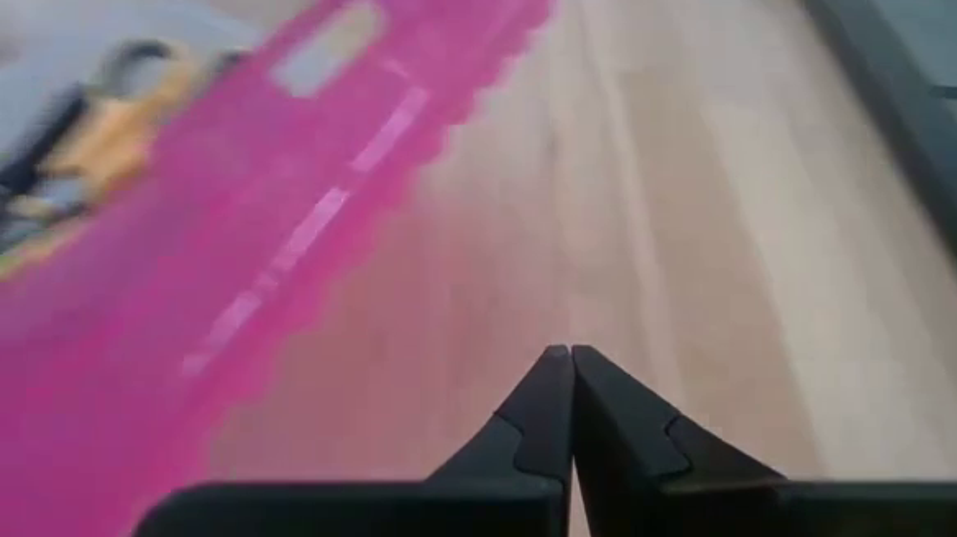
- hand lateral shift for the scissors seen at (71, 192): 8.4 in left
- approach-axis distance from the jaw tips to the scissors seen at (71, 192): 5.4 in
